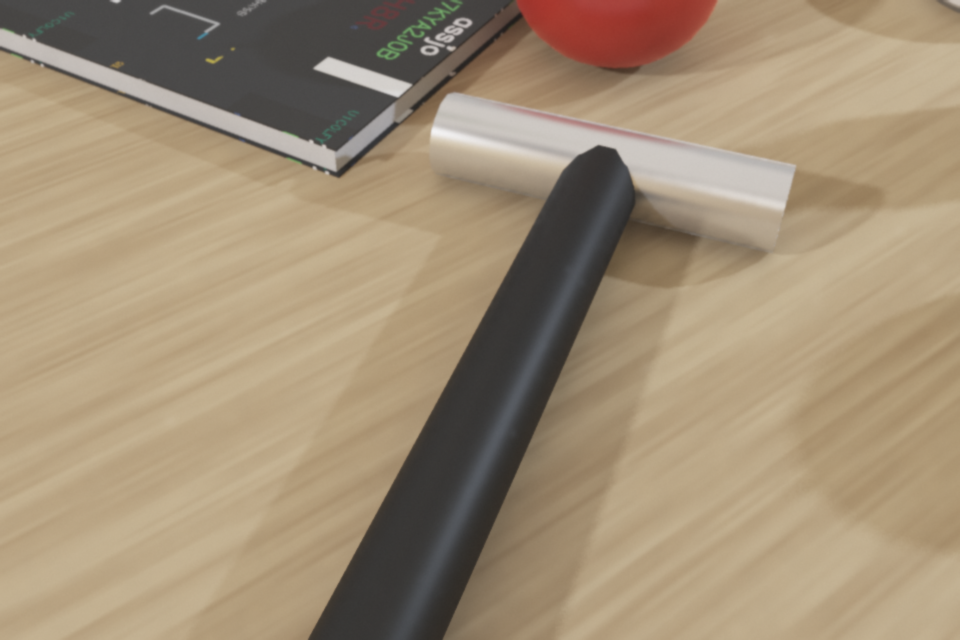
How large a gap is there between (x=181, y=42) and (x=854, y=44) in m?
0.258

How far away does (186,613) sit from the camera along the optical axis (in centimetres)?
23.5

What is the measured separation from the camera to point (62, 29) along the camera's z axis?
39.6 centimetres

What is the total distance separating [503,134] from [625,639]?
16.1 cm

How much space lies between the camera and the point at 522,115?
0.330 meters

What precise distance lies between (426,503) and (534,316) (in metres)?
0.063

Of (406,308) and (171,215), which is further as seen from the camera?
(171,215)

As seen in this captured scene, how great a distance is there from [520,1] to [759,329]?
0.158 meters

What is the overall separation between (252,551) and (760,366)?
0.143 meters

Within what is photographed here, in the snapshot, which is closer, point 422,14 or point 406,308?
point 406,308

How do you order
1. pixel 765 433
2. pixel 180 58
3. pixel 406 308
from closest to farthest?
pixel 765 433
pixel 406 308
pixel 180 58

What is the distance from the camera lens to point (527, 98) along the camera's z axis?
0.386 m

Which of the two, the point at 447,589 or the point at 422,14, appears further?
the point at 422,14

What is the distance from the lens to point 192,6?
40.9 centimetres

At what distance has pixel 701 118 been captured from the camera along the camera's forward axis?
1.237ft

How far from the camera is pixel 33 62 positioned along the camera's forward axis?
400 mm

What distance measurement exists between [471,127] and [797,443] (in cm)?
13.7

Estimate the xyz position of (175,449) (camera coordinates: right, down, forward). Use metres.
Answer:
(-0.077, 0.033, 0.268)

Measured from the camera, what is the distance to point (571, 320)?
27.5cm

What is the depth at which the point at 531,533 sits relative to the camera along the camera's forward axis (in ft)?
0.822

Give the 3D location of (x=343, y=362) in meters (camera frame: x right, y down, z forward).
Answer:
(-0.037, 0.012, 0.290)

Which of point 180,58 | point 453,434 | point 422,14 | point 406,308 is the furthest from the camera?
point 422,14

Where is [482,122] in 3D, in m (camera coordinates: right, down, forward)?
(0.001, -0.062, 0.330)
